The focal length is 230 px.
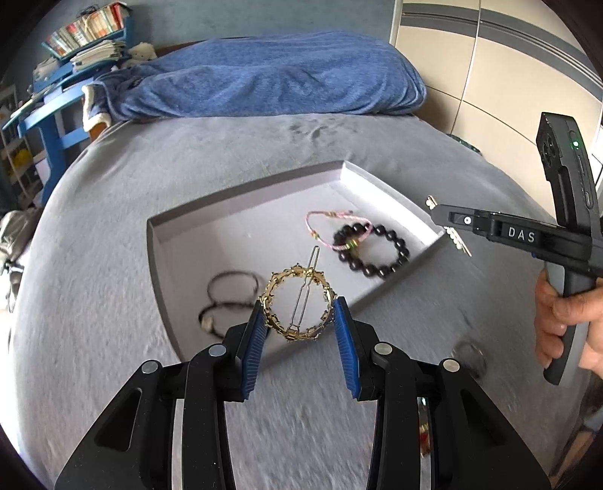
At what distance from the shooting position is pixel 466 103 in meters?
0.958

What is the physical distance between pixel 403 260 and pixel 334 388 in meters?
0.151

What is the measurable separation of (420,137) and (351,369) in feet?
2.688

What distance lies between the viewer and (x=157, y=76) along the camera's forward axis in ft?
1.787

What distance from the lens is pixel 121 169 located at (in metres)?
0.357

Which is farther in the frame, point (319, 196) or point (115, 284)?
point (319, 196)

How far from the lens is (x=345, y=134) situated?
21.36 inches

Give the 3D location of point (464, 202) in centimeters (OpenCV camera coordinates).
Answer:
(32.2, -9.3, 36.9)

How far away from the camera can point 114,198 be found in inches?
11.40

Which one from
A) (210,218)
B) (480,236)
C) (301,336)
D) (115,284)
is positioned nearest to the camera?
(301,336)

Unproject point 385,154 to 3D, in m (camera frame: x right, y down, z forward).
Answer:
(0.194, -0.219, 0.480)

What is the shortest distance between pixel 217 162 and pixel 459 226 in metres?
0.384

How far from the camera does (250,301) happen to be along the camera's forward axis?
19.8 cm

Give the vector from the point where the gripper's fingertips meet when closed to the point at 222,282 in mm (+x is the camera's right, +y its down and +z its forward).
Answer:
(-75, -3, 80)

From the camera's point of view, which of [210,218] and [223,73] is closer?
[210,218]

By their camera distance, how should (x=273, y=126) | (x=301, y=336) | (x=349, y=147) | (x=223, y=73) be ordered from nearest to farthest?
(x=301, y=336), (x=349, y=147), (x=273, y=126), (x=223, y=73)

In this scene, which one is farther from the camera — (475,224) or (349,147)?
(349,147)

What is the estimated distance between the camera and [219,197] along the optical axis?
0.844 feet

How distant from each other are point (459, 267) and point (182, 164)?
1.563 feet

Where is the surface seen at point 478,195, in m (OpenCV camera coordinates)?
(0.399, -0.121, 0.403)

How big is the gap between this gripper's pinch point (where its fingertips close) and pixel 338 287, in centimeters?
9.3

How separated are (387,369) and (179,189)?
0.359 meters

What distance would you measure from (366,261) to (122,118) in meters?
0.861

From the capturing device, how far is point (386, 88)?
0.699 metres

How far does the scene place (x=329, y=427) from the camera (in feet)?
0.426

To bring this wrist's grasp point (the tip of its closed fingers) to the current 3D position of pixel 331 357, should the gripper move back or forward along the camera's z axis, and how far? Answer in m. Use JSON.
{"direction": "forward", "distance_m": 0.039}

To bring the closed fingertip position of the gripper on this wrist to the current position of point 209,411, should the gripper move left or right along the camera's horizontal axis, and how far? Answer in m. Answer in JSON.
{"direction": "left", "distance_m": 0.024}
